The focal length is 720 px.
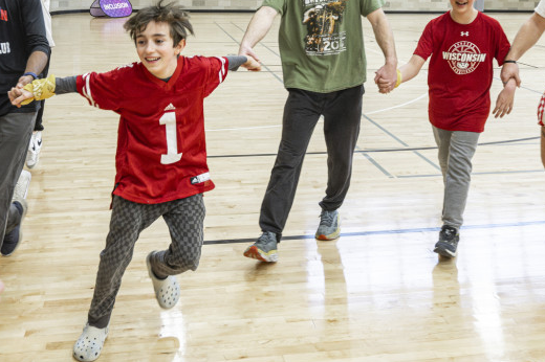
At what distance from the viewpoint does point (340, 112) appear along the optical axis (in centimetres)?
404

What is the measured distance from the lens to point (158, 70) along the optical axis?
9.24 feet

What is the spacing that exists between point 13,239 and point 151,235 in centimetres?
82

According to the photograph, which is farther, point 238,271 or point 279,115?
point 279,115

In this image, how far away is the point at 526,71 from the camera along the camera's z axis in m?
12.0

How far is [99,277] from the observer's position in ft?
9.80

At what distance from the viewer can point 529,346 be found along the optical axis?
3.19m

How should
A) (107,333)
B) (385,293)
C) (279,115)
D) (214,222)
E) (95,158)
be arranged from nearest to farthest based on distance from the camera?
(107,333) → (385,293) → (214,222) → (95,158) → (279,115)

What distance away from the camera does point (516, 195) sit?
17.7ft

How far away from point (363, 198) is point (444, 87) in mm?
1359

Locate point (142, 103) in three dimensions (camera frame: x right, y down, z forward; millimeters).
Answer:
(-525, -315, 2867)

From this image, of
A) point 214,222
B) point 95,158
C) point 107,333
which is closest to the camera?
point 107,333

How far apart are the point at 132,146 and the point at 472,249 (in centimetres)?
231

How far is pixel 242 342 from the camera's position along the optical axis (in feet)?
10.4

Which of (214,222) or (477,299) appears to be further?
(214,222)

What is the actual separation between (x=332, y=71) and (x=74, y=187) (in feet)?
7.74

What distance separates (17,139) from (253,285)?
4.54ft

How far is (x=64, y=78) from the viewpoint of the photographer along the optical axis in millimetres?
2811

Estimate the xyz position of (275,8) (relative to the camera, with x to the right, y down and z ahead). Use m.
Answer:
(0.01, -0.93, 3.84)

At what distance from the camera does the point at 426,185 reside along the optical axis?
5.58 metres

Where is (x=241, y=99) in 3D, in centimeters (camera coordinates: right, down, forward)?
(-39, -103, 903)

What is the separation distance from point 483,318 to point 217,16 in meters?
17.5

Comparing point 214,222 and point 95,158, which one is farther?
point 95,158
